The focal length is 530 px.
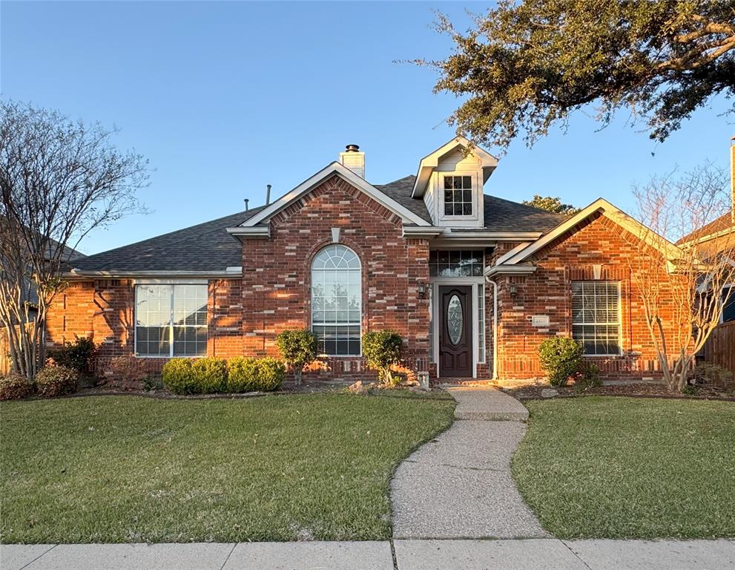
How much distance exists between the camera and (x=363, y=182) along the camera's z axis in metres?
12.1

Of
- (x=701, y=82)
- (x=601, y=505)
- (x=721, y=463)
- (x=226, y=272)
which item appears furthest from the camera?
(x=226, y=272)

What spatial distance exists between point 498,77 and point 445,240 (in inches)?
220

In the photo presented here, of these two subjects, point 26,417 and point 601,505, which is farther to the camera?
point 26,417

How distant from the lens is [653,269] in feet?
38.6

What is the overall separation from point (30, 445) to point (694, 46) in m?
10.4

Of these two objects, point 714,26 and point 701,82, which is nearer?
point 714,26

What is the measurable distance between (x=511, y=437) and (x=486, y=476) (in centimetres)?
196

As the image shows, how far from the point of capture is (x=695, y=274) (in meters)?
11.1

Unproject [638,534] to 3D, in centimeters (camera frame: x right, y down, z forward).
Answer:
(208, 192, 409)

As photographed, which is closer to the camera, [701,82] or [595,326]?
[701,82]

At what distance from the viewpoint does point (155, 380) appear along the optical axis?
473 inches

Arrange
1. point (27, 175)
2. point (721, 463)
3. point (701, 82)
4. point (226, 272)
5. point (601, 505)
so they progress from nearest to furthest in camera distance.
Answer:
point (601, 505)
point (721, 463)
point (701, 82)
point (27, 175)
point (226, 272)

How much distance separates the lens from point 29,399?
10.7 meters

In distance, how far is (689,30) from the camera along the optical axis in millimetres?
7004

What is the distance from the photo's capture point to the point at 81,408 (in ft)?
31.0

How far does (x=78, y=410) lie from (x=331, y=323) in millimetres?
5312

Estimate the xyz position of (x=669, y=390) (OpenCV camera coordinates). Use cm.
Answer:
(629, 219, 1109)

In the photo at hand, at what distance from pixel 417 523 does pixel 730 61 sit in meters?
7.63

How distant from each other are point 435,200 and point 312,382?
5.44 meters

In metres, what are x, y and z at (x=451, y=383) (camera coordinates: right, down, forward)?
(1.94, 2.27, 12.32)

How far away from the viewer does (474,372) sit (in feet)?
42.9

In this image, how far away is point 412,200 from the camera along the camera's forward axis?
15273 millimetres
